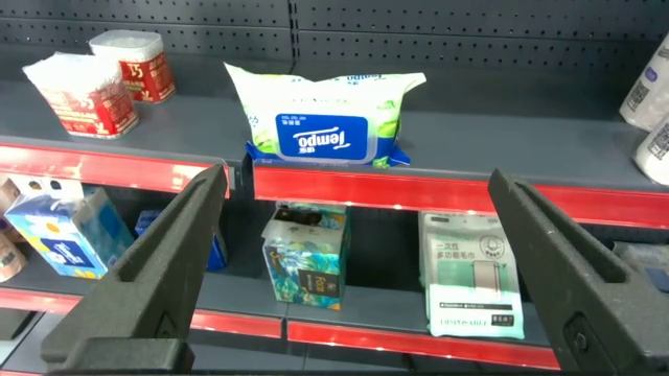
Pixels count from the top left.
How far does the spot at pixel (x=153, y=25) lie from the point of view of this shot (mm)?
610mm
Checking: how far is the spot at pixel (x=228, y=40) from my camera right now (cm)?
61.2cm
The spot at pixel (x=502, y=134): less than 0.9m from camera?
yep
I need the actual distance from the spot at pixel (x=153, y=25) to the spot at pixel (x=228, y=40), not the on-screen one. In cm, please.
13.5cm
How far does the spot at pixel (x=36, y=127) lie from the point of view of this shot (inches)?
18.1in
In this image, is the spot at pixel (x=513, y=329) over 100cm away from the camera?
nope
